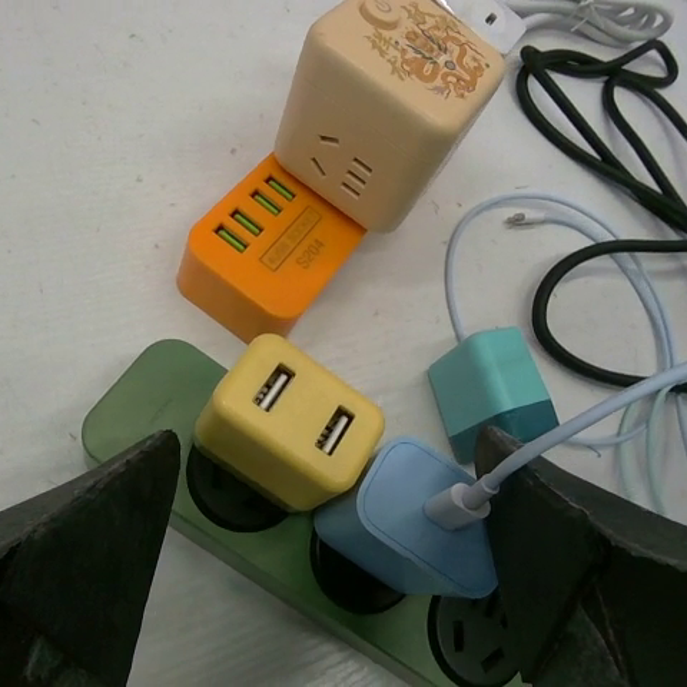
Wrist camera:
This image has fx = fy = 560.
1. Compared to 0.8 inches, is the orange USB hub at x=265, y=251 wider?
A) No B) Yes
B)
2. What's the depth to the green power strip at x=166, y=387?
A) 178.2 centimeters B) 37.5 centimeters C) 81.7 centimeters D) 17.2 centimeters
D)
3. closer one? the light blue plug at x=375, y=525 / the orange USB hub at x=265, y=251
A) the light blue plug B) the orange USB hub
A)
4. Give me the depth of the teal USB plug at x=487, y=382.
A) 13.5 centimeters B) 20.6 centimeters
B)
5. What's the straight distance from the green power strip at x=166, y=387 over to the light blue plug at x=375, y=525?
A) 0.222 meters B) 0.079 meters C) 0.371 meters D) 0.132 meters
B)
